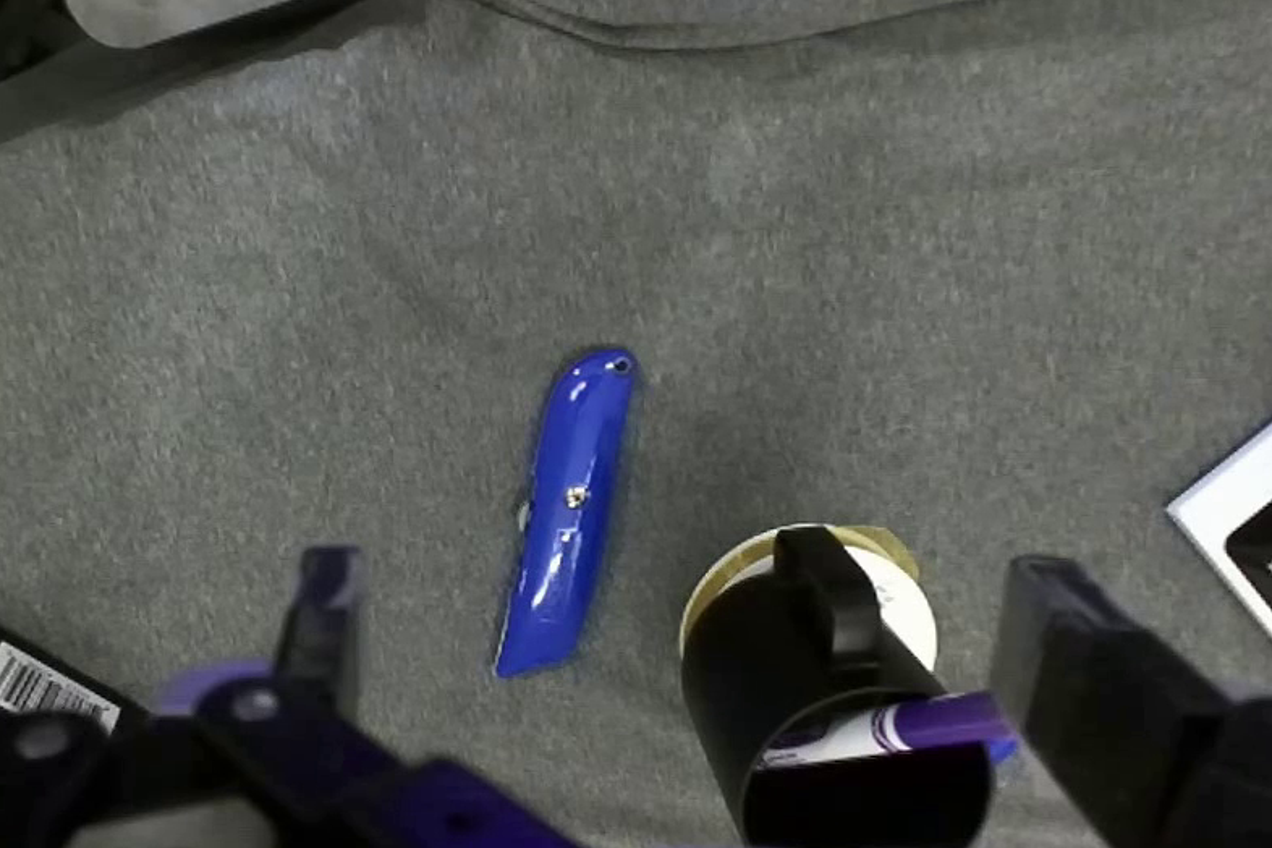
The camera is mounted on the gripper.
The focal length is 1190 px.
Operator: What's the range from the camera to the purple marker (inches)?
Robot: 14.3
Operator: In the real world, how wide is the blue utility knife (inches)?
Robot: 1.3
Operator: Looking at this photo, what's the depth of the blue utility knife (inches)?
Robot: 18.0
